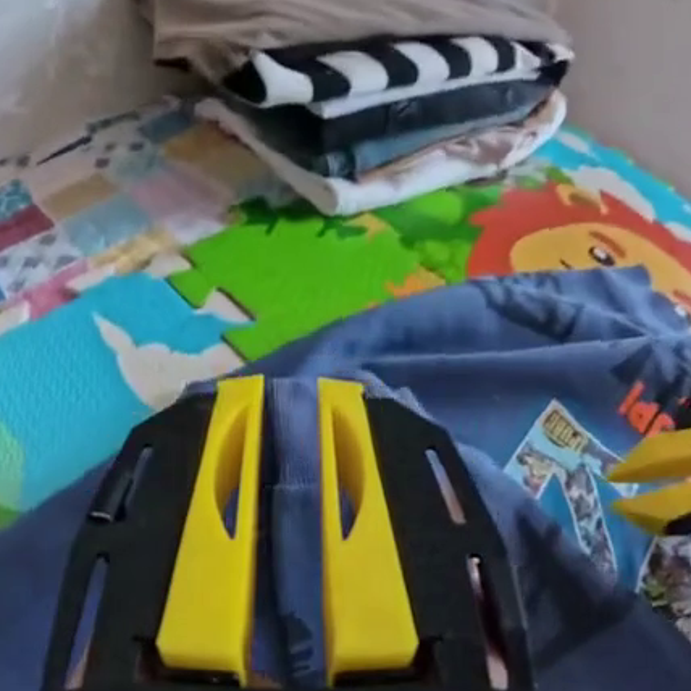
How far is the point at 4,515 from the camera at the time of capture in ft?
0.660

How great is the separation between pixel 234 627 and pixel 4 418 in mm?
275

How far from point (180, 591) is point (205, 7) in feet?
1.500

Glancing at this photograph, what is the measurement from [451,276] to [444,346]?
103 mm

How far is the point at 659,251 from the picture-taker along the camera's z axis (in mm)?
488

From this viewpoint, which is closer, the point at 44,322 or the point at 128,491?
the point at 128,491

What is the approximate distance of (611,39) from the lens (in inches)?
45.92

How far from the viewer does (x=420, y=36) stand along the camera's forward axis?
36.6 cm

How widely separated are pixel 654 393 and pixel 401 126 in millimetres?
320

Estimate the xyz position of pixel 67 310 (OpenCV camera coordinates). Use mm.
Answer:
(-217, -30, 313)

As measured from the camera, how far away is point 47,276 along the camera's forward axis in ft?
1.113

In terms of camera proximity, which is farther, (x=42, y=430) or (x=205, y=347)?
(x=205, y=347)

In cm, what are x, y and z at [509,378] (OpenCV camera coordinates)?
(11.3, 2.1, 30.2)

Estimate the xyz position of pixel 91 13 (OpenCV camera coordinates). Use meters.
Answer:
(-0.304, -0.424, 0.426)

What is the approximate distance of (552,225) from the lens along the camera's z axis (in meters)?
0.491

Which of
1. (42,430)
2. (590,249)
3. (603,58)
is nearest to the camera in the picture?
(42,430)

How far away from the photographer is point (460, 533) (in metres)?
0.078

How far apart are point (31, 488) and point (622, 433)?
1.302ft

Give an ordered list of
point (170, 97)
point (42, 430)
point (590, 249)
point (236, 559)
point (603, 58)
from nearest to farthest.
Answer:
point (236, 559) → point (42, 430) → point (590, 249) → point (170, 97) → point (603, 58)

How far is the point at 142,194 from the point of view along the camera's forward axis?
0.437 metres

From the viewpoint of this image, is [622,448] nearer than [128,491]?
No

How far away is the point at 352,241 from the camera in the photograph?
413 mm

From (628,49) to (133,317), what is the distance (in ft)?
5.431
